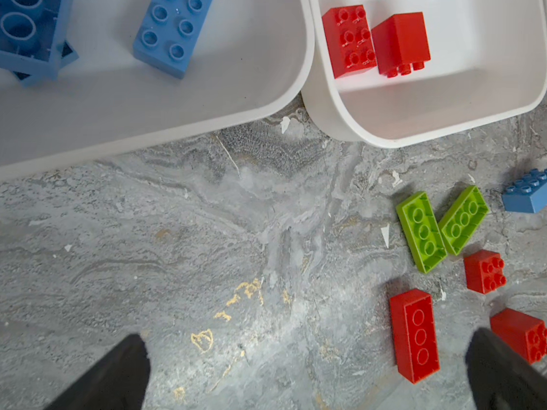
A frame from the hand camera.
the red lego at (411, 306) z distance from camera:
278 millimeters
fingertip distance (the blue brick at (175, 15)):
190 millimeters
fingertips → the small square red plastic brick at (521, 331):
327 millimeters
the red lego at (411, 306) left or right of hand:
right
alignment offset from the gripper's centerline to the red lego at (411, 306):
right: 89 millimeters, down: 141 millimeters
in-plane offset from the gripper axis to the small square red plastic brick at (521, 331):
right: 211 millimeters, down: 197 millimeters
